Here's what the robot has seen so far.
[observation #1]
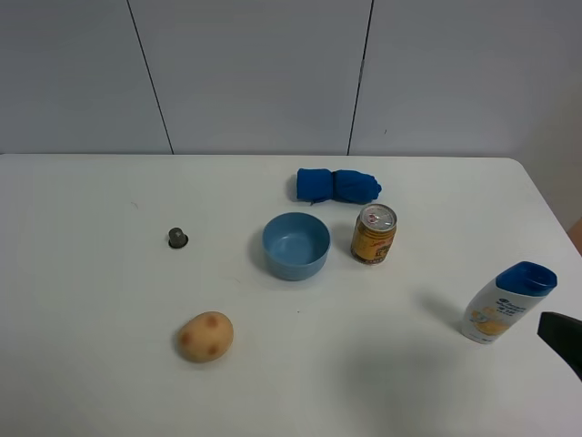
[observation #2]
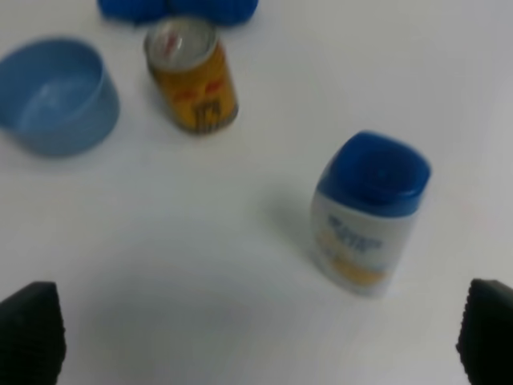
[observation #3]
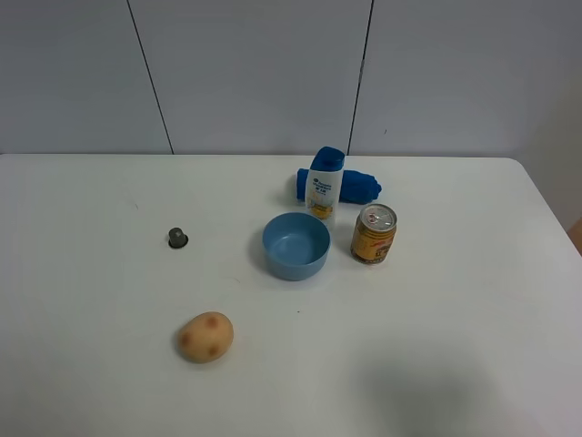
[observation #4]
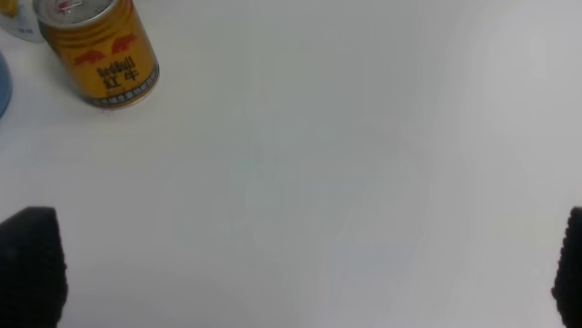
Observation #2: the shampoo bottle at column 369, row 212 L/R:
Right.
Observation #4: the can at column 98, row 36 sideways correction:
Left: 5.2 inches.
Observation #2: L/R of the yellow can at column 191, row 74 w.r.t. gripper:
Left.
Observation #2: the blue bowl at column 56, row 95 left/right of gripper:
Left.
